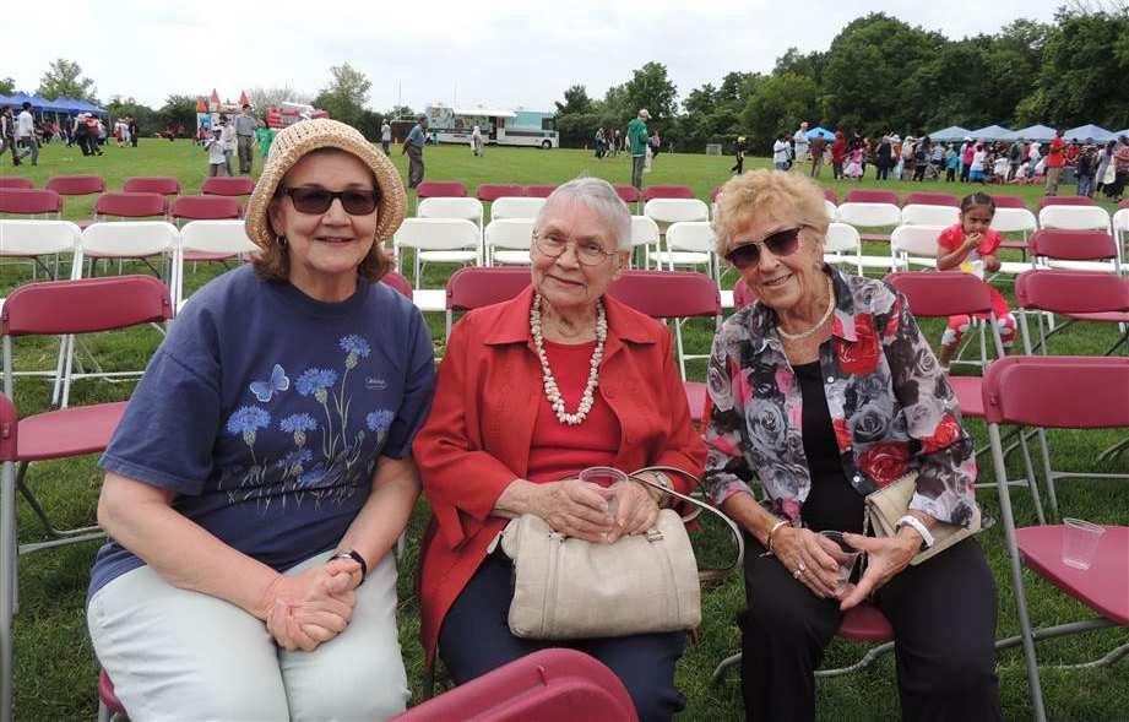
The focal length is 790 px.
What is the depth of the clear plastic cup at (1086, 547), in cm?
256.6
